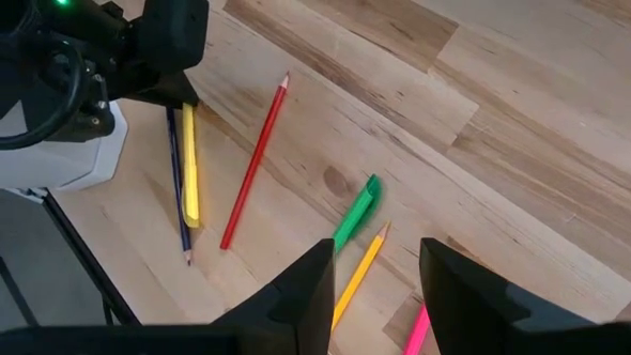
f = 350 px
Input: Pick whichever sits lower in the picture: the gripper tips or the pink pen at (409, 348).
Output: In the picture, the pink pen at (409, 348) appears lower than the gripper tips.
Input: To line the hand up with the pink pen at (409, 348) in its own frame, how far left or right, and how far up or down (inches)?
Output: Aligning the claw with the pink pen at (409, 348) in the gripper's own frame takes 1.3 in to the right and 5.3 in down.
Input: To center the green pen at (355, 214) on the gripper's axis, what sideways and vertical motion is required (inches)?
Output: Go 0.2 in to the left and 2.1 in down.
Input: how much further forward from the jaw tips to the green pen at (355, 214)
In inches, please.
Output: About 5.9 in.
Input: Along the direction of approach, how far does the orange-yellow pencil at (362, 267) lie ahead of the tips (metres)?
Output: Around 0.135 m forward.
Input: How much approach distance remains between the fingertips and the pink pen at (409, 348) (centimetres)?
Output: That'd be 9.9 cm.
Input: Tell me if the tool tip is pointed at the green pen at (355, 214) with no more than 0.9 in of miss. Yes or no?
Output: no
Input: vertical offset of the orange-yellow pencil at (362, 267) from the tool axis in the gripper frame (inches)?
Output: Move 3.6 in down.
